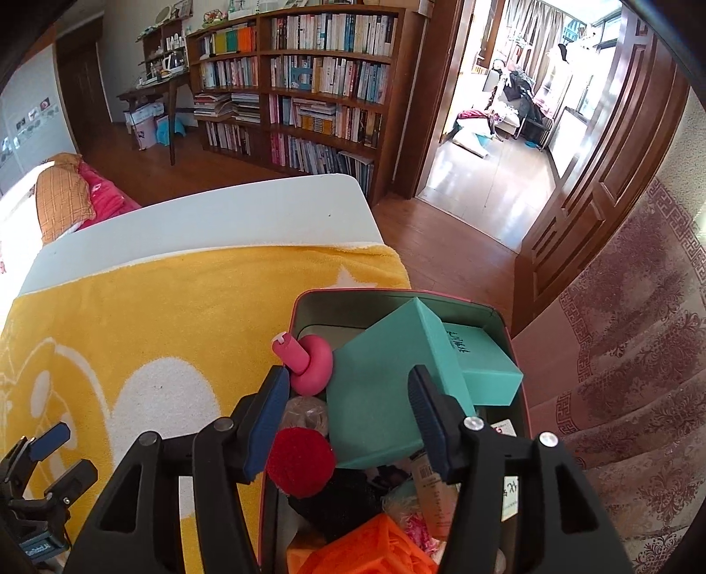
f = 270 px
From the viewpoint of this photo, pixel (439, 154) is 80.4 in away.
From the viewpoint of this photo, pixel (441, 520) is 3.9 in away.
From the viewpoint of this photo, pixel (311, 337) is 7.3 in away.
